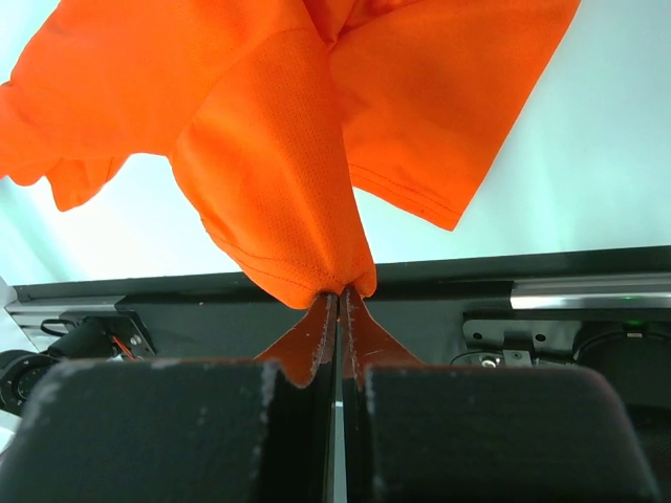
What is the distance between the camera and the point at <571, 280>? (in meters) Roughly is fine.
0.26 meters, roughly.
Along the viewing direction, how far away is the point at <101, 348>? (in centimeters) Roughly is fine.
Looks like 53 centimeters.
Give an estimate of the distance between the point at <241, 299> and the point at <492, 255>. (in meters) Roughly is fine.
Straight line: 0.23 meters.
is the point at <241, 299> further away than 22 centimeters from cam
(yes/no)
yes
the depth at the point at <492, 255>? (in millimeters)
Its depth is about 271 millimeters.
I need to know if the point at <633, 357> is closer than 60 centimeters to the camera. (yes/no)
yes
